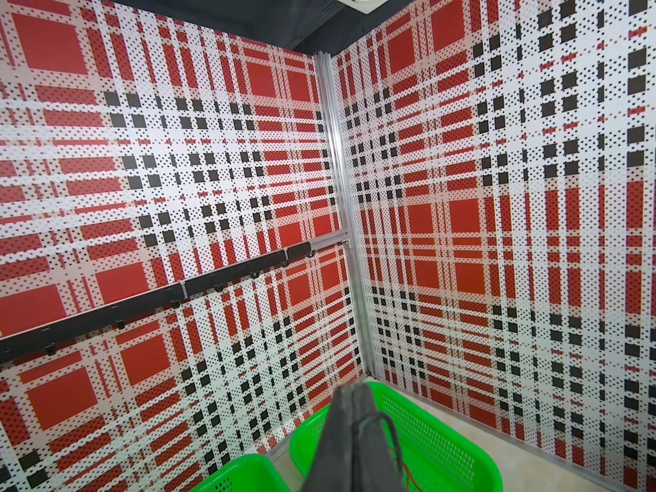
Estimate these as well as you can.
the surface at 461,216 z distance from camera: 621 millimeters
the surface at 427,163 z distance from camera: 654 millimeters
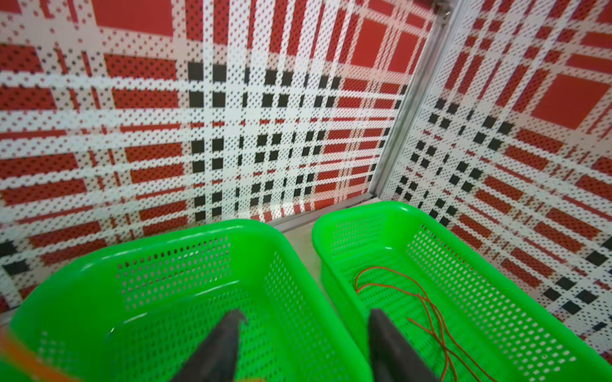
the surface at 503,210 z distance from camera: 510 millimeters
the surface at 240,274 z distance from camera: 362 millimeters
